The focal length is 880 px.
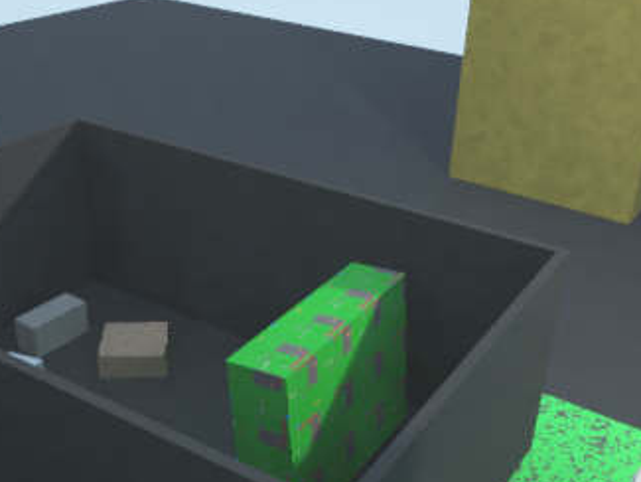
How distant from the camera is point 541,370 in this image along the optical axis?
81.8 centimetres

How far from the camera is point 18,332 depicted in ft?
3.210

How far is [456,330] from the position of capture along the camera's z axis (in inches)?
34.13

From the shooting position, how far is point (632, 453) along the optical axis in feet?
2.879

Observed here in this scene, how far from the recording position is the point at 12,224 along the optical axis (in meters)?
0.996

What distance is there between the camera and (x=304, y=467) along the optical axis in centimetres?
73.0

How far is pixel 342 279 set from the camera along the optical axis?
2.731 feet

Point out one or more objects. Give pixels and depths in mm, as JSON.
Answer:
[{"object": "block", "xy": [52, 324], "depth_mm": 978}, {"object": "box", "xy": [135, 350], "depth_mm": 945}]

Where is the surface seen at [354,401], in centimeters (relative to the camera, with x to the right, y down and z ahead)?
(3.0, 14.5, 78.9)

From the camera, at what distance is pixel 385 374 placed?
0.838 m
